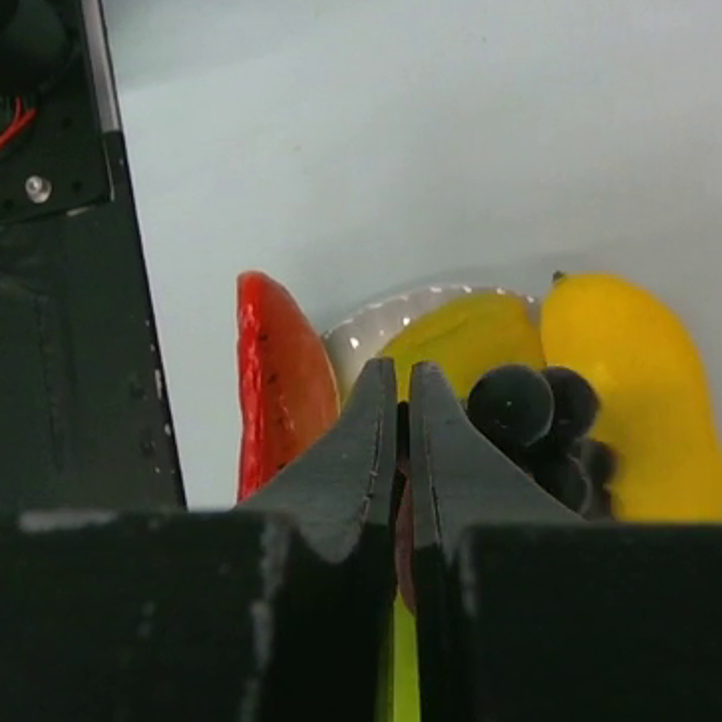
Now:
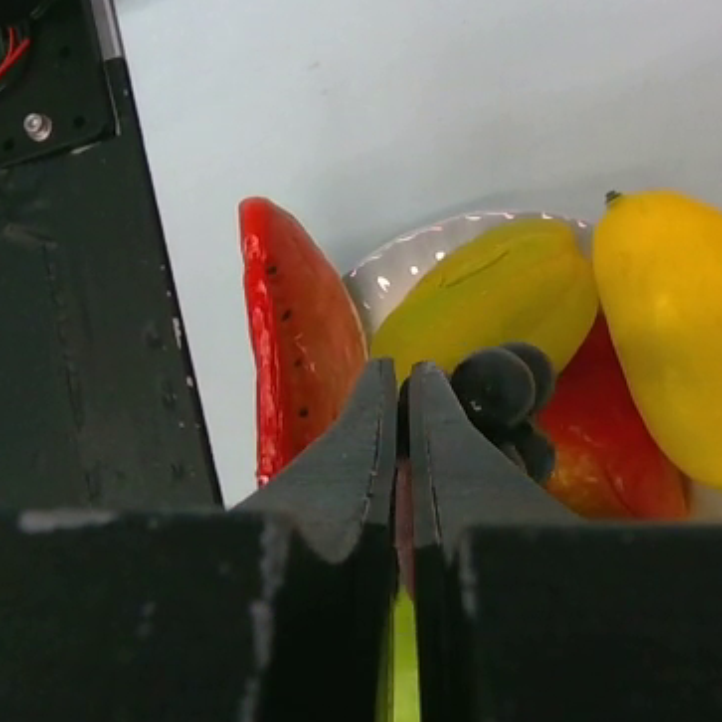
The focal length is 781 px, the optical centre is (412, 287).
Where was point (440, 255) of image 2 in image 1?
[406, 321]
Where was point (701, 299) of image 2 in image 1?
[631, 366]
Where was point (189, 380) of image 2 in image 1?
[168, 429]
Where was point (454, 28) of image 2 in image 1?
[423, 123]
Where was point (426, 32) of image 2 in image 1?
[398, 125]
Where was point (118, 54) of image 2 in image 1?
[116, 128]
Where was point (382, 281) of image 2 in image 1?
[354, 342]
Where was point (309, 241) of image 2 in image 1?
[294, 304]
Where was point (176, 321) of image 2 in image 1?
[157, 373]
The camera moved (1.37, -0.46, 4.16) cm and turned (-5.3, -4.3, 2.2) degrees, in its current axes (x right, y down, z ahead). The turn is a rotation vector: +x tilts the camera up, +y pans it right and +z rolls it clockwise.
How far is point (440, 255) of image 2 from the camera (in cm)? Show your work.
In image 1: (406, 321)
Lens distortion: small
Corrected for the turn = (406, 321) rotated by (5.3, 4.3, -2.2) degrees = (465, 248)
Parallax in x = 465 - 440 = 25 px
Pixels from centre = 465 - 412 = 53 px
Depth = (focal length · move right - pixels from centre · move ahead) / parallax = (781 · 1.37 - 53 · 4.16) / 25 = (1069.97 - 220.48) / 25 = 849.49 / 25 = 34.0 cm
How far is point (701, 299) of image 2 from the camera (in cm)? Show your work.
In image 1: (631, 366)
Lens distortion: small
Corrected for the turn = (631, 366) rotated by (5.3, 4.3, -2.2) degrees = (696, 285)
Parallax in y = 285 - 299 = -14 px
Pixels from centre = 285 - 287 = -2 px
Depth = (focal length · move down - pixels from centre · move ahead) / parallax = (781 · (-0.46) - (-2) · 4.16) / (-14) = (-359.26 - (-8.32)) / (-14) = -350.94 / (-14) = 25.1 cm
